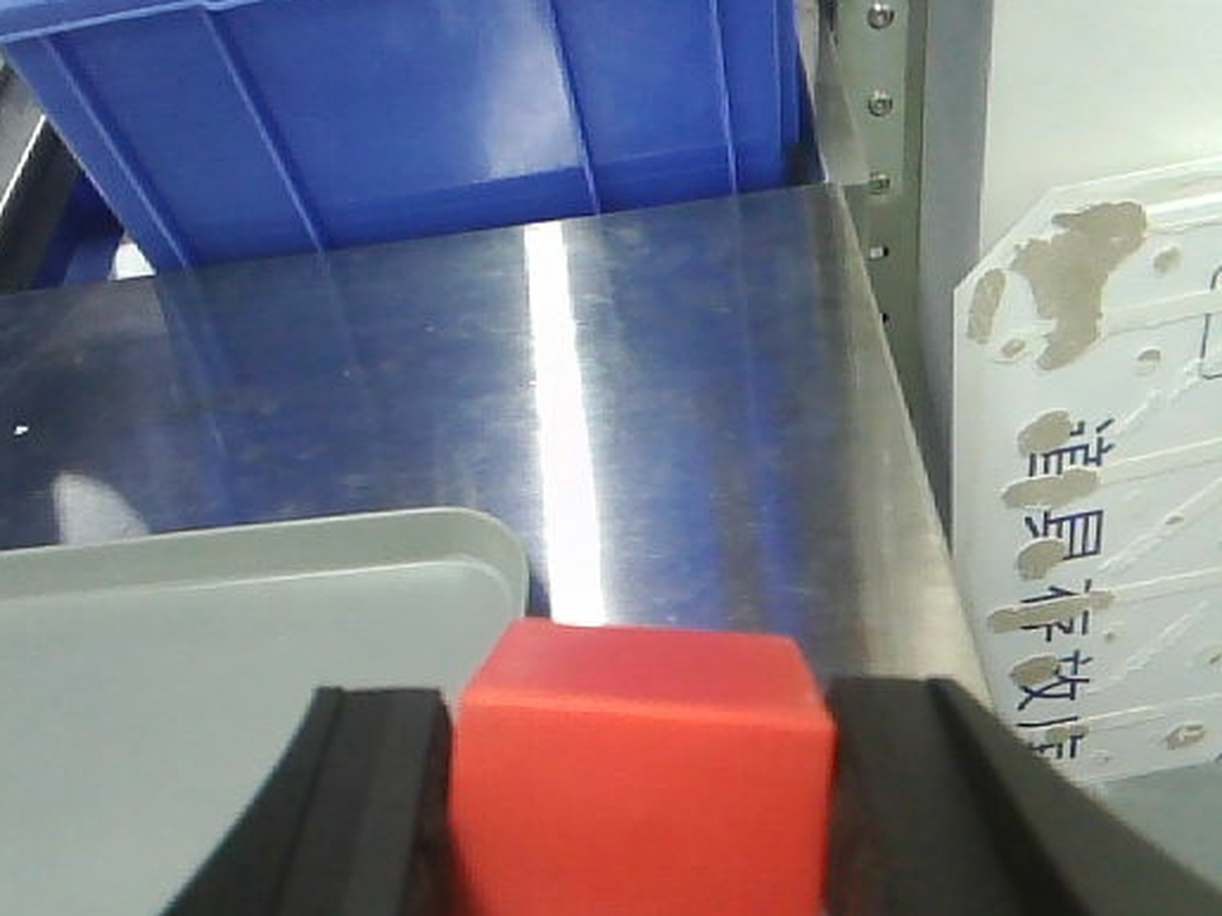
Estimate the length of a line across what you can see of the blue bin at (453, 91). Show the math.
Real span ~ 31.9 cm
Edges: (36, 91), (796, 91)
Span in pixels = 796 - 36 = 760 px
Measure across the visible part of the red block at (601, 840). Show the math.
Real span ~ 3.2 cm
Edges: (454, 834), (824, 851)
Span in pixels = sqrt((824 - 454)**2 + (851 - 834)**2) = 370 px
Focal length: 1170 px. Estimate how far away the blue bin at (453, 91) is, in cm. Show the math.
Depth = focal length * real span / span in pixels = 1170 * 31.9 / 760 = 49.1 cm
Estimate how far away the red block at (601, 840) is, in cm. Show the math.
Depth = focal length * real span / span in pixels = 1170 * 3.2 / 370 = 10.1 cm
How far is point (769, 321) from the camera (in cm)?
46.3
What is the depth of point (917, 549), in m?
0.366
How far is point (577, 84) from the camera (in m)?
0.501
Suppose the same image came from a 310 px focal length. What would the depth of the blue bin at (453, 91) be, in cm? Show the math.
Depth = focal length * real span / span in pixels = 310 * 31.9 / 760 = 13.0 cm
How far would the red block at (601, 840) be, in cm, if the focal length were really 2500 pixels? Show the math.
Depth = focal length * real span / span in pixels = 2500 * 3.2 / 370 = 21.6 cm
